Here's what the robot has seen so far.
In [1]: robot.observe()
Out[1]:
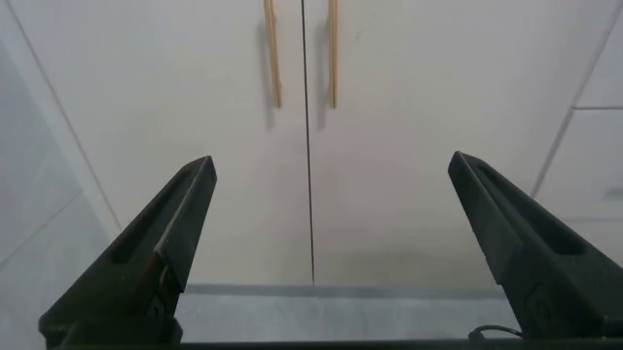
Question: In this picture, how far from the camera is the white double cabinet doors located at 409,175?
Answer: 22.3 inches

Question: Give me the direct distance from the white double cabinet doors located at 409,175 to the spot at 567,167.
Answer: 10.7 inches

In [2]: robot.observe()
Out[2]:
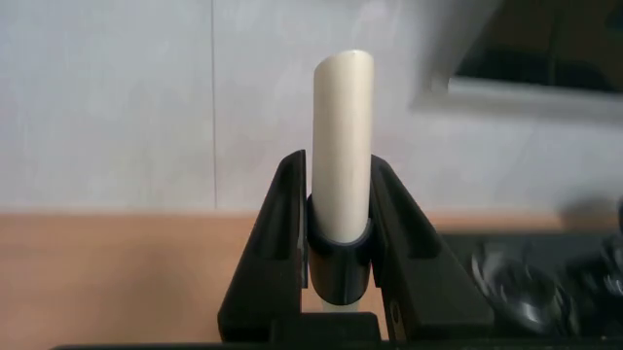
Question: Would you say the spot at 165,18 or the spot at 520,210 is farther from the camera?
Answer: the spot at 520,210

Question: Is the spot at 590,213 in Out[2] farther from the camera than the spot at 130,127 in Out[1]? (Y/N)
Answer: Y

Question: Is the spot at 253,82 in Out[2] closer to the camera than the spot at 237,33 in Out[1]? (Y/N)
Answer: N

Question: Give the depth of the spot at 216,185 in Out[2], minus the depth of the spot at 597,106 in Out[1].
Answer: 10.1 inches

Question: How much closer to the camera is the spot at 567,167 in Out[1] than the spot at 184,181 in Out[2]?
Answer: 6.9 inches

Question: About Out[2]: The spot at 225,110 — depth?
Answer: 25.1 inches

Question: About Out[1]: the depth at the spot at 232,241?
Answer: 27.0 inches

